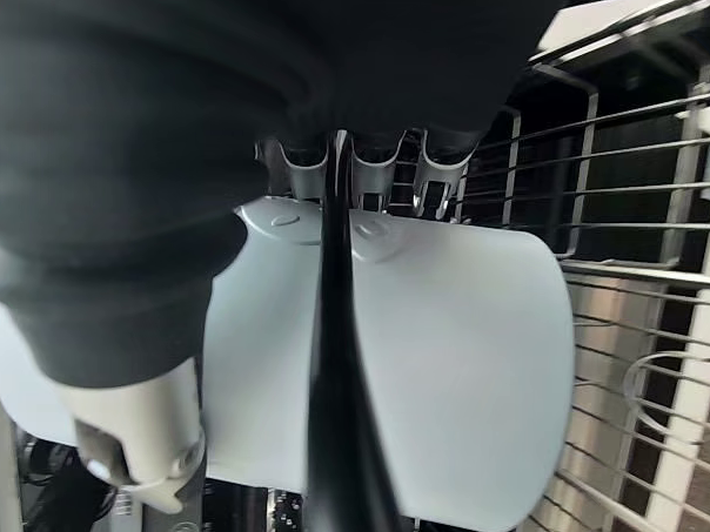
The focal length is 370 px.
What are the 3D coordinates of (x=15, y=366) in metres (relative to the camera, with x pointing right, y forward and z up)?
(-0.111, 0.115, -0.033)

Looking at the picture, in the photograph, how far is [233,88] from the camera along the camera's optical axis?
2.12 inches

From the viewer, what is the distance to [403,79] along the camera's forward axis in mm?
70

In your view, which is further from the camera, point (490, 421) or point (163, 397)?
point (490, 421)

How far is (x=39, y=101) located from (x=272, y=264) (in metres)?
0.066

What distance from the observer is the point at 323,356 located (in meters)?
0.083

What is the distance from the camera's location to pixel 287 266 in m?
0.106

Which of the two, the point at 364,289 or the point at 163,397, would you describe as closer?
the point at 163,397

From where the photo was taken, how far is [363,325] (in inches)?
4.17

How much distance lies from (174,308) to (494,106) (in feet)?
0.246

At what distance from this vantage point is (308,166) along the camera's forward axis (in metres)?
0.114

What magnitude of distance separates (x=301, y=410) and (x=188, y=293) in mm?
47

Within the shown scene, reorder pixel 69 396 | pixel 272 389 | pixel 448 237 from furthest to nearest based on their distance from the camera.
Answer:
1. pixel 448 237
2. pixel 272 389
3. pixel 69 396

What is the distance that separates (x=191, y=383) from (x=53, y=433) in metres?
0.074

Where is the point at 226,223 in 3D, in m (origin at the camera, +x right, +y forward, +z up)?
(-0.023, 0.064, 0.007)

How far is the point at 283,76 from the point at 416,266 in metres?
0.073

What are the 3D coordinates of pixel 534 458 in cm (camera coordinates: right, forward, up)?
(4.8, 10.1, -5.2)

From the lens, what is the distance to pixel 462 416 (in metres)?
0.101

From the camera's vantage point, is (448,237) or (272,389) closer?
(272,389)

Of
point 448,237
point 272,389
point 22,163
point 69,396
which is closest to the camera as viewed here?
point 22,163

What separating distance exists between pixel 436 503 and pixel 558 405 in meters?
0.043

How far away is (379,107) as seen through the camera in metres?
0.077

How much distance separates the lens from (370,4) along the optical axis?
5.8 centimetres
